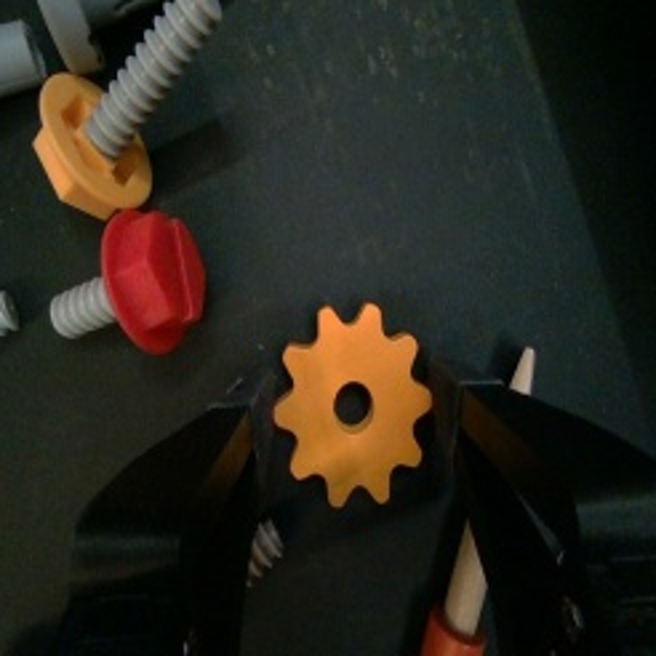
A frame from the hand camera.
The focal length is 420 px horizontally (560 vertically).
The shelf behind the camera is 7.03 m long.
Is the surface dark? Yes, it's dark
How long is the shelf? The shelf is 7.03 m long.
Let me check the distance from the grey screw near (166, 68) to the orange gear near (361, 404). 93 mm
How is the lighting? Dim, with soft shadows
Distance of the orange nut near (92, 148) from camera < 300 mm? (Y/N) Y
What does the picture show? A black gripper is positioned around an orange gear on a dark surface, with toy-like bolts and a pointed tool nearby.
